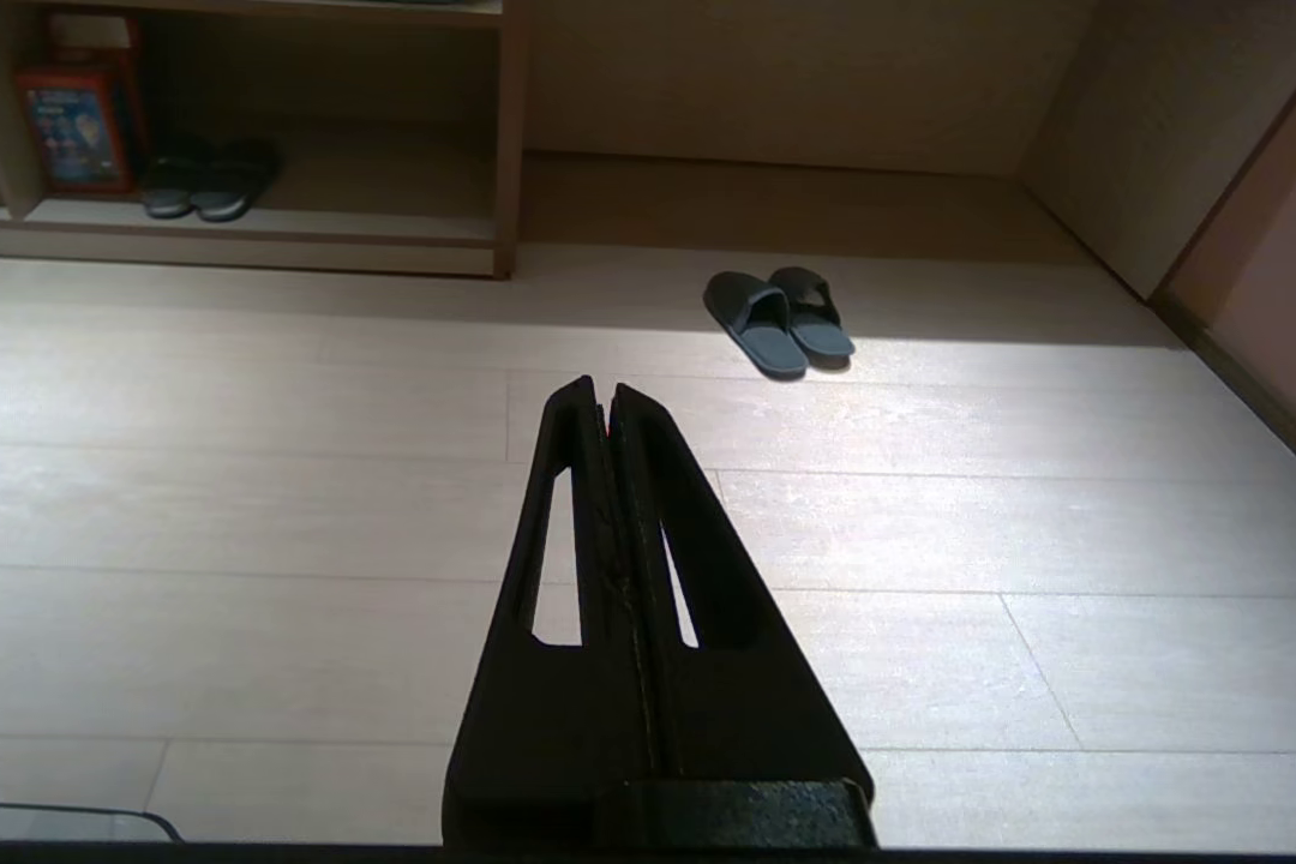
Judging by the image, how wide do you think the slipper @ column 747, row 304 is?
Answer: 0.4 ft
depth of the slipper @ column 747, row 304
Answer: 4.1 ft
